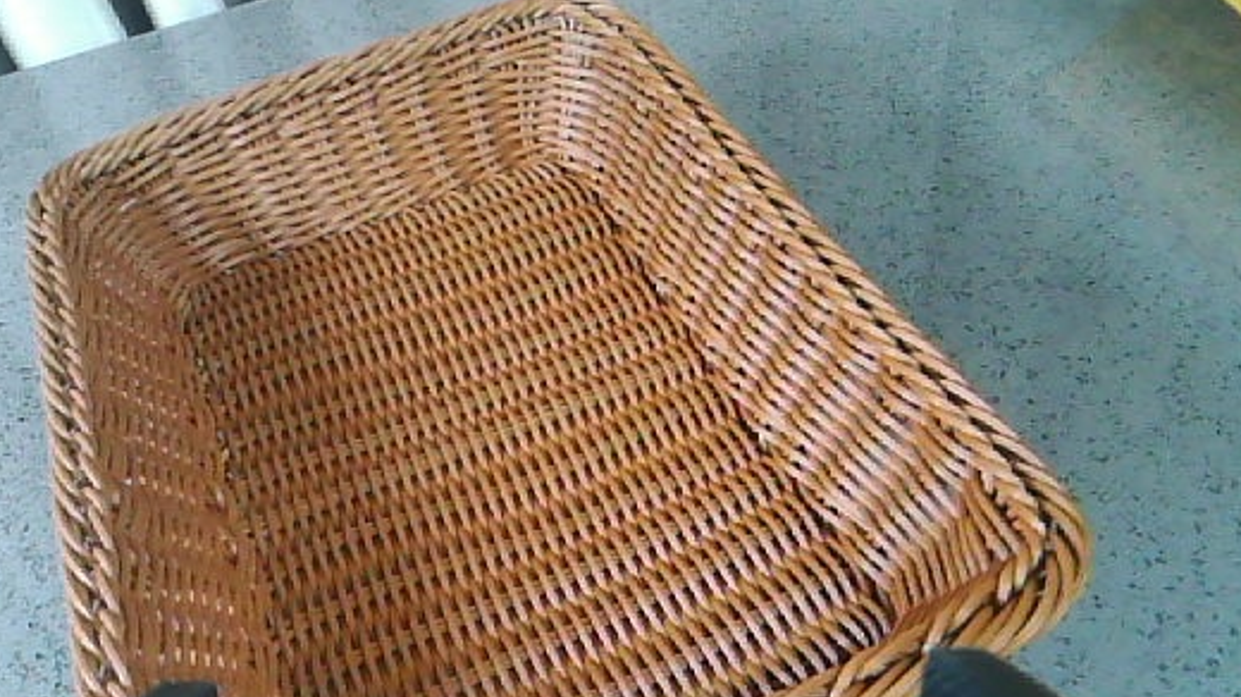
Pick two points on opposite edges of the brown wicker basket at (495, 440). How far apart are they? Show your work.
Actual size ≈ 23.8 cm
Edge pixels: (72, 618), (866, 278)
Apparent size = √((866 − 72)² + (618 − 278)²) = 864 px
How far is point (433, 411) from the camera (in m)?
0.408
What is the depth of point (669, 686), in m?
0.326
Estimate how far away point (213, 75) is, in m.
0.604
